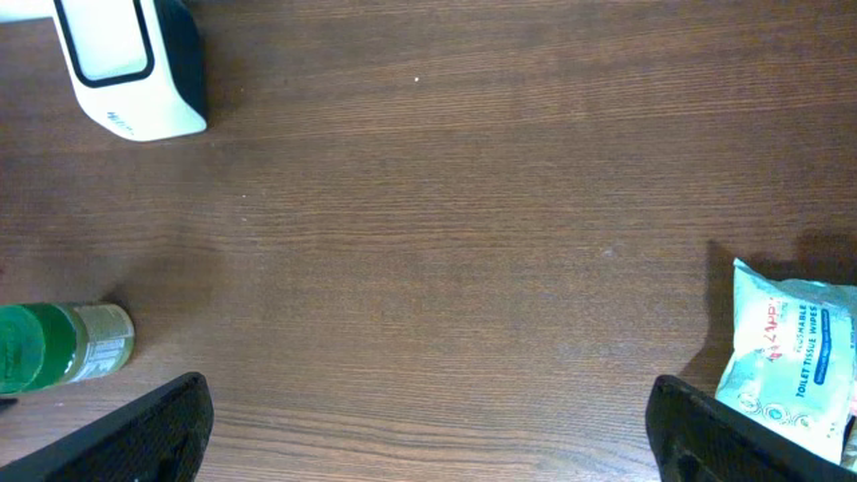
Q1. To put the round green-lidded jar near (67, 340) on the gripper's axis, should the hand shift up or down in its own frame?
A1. down

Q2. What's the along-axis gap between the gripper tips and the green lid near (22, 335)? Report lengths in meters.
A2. 0.185 m

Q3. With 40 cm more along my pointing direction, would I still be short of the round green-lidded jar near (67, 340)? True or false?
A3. false

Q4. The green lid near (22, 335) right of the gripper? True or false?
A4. false

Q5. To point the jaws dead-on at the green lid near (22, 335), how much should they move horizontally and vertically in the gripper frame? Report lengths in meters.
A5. left: 0.297 m / down: 0.124 m

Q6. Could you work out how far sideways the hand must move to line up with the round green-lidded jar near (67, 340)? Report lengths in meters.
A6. left: 0.275 m

